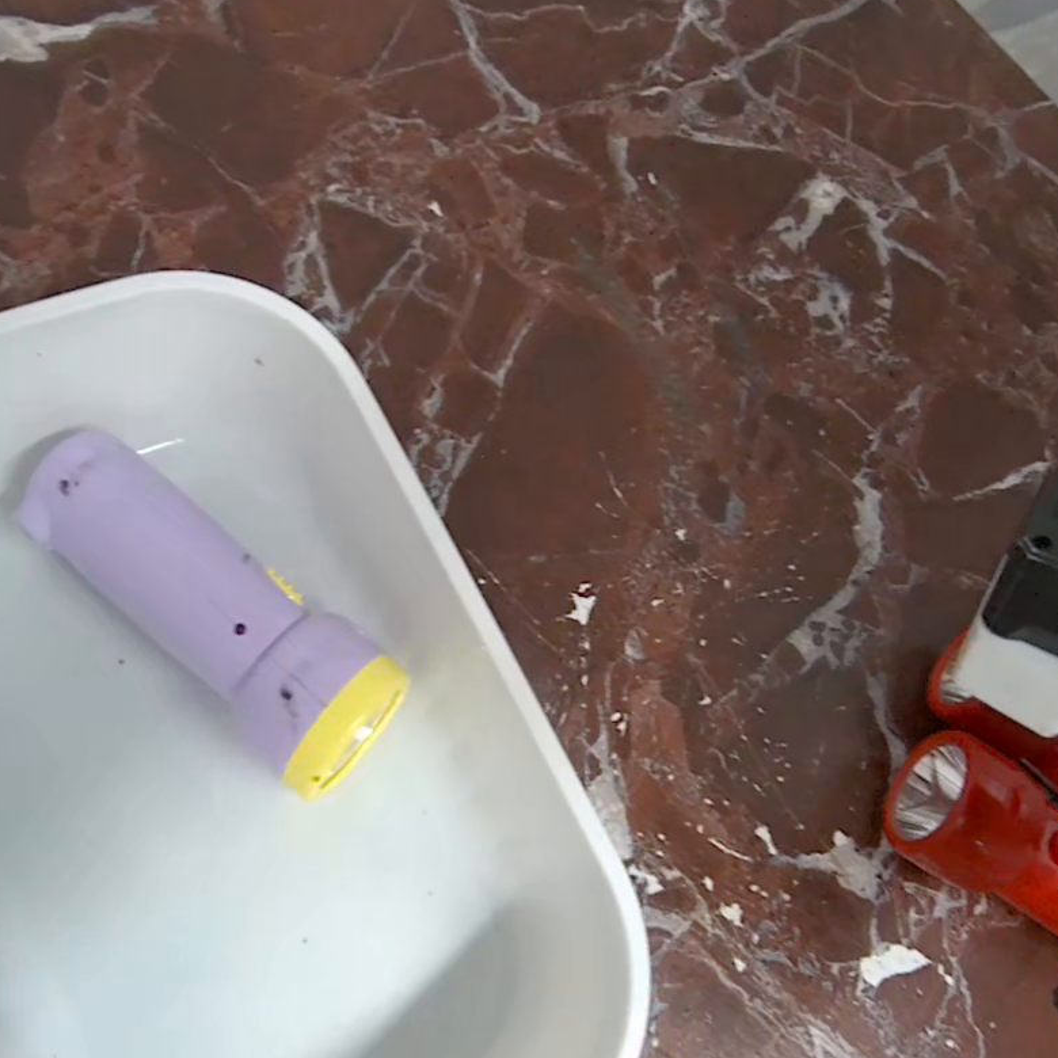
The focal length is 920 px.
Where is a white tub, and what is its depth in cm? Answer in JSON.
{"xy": [328, 1001], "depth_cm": 27.0}
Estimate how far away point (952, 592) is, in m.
0.376
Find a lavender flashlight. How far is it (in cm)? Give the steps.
Pixel: (311, 684)
Endpoints: (52, 446), (366, 747)
Apparent span = √((366 − 52)² + (747 − 446)²) = 435 px
Real span ≈ 12.2 cm
Depth = focal length × real span / apparent span = 920 × 12.2 / 435 = 25.8 cm
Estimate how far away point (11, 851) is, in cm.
26.1
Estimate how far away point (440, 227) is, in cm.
36.9
